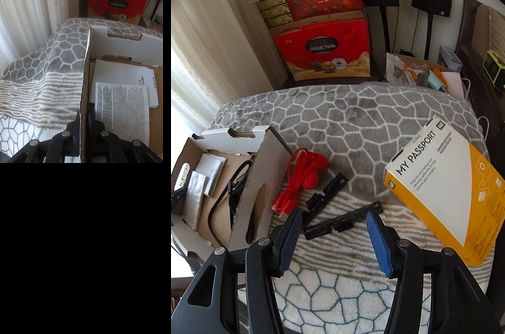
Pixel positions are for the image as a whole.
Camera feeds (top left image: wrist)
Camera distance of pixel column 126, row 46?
Maybe 14.3 cm.

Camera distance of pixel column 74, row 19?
Maybe 24.5 cm.

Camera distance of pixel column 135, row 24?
Maybe 52.8 cm.

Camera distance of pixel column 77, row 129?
Maybe 8.2 cm.

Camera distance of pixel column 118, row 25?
Maybe 23.4 cm.

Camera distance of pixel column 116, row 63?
Maybe 16.2 cm.

